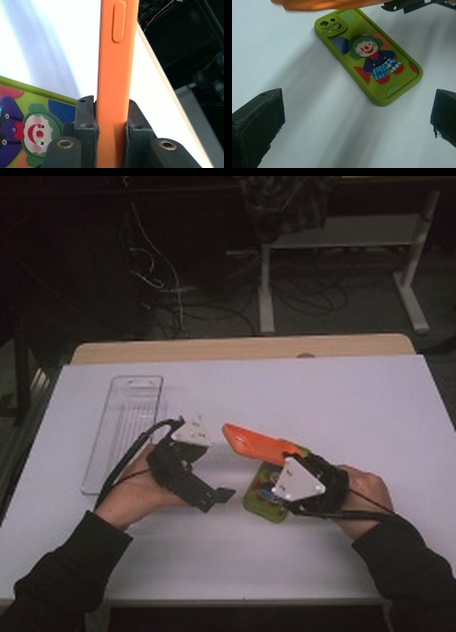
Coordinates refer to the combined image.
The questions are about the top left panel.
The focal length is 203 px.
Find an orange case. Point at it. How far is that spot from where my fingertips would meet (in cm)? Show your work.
Where the fingertips would meet: at (100, 109), depth ≈ 11.2 cm
Orange case: at (115, 79), depth ≈ 7.5 cm
Ahead = object depth - fingertip depth = 7.5 - 11.2 = -3.7 cm
Right of the fingertips ≈ 0.3 cm
Down from the fingertips ≈ -1.3 cm
Total distance = sqrt(ahead^2 + right^2 + down^2) = sqrt((-3.7)^2 + 0.3^2 + (-1.3)^2) = 3.9 cm
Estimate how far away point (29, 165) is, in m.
0.134
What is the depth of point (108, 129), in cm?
7.9
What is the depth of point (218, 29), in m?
0.864
